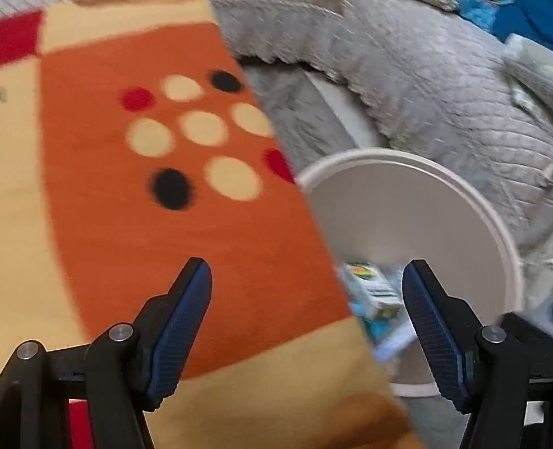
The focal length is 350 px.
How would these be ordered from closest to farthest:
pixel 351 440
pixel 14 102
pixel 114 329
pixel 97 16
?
pixel 114 329, pixel 351 440, pixel 14 102, pixel 97 16

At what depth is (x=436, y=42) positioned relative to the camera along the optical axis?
0.686 m

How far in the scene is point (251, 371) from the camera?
16.6 cm

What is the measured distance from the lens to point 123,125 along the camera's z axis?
237 millimetres

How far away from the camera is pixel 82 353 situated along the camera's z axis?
0.252 ft

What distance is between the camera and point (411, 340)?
43.3 centimetres

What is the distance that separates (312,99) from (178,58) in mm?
836

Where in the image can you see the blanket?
(98, 220)

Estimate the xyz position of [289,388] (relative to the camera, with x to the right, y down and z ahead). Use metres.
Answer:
(0.005, 0.085, 0.164)

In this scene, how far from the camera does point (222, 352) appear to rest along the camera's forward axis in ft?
0.554

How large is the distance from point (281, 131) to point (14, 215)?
847mm

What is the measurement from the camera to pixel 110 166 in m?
0.217

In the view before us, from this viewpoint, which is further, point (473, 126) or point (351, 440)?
point (473, 126)

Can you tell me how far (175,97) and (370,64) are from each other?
0.816m

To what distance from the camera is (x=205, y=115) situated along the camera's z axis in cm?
25.4

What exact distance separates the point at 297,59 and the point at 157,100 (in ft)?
3.110

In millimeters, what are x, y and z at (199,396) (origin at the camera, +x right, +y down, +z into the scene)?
(-39, 86, 155)

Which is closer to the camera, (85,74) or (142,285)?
(142,285)
